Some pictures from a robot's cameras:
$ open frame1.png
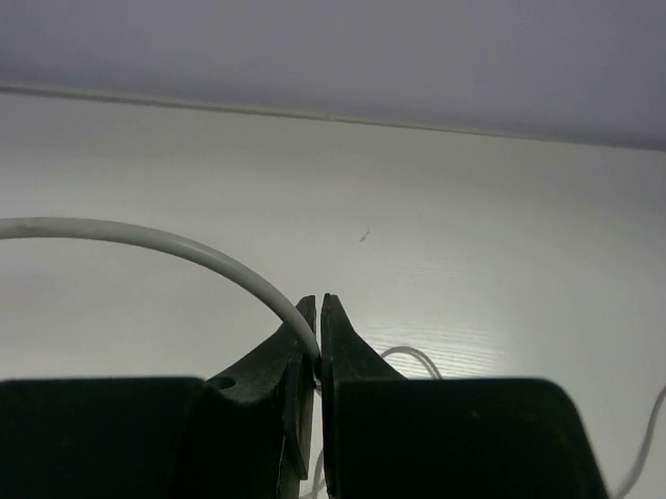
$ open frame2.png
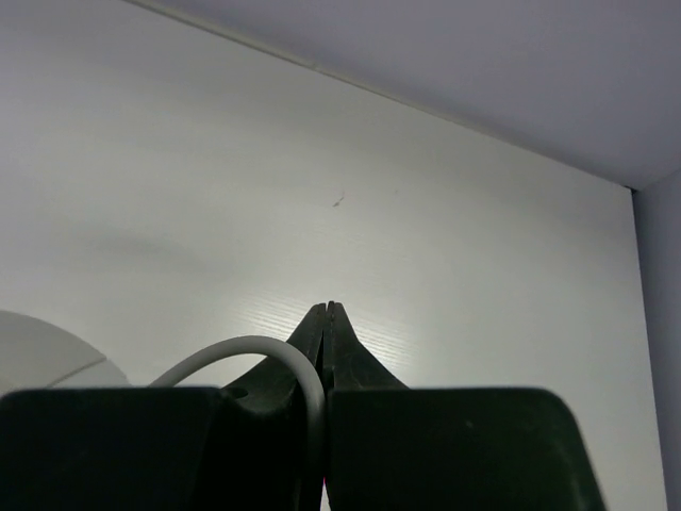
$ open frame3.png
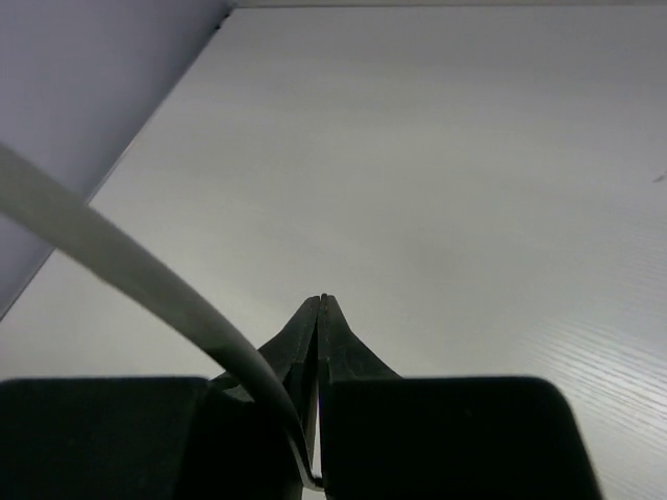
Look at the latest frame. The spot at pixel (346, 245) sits 39 centimetres from the camera.
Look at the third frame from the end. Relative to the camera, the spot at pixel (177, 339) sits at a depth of 46 centimetres.
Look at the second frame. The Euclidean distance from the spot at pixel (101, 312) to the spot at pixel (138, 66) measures 30 centimetres.
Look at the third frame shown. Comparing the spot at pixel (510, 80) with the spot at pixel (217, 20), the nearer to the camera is the spot at pixel (510, 80).
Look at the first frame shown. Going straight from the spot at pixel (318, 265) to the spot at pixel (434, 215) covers 16 centimetres.
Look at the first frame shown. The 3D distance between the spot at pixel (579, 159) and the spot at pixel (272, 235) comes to 43 centimetres.
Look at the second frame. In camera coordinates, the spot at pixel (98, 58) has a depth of 49 centimetres.
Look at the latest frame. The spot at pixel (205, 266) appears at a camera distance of 45 centimetres.
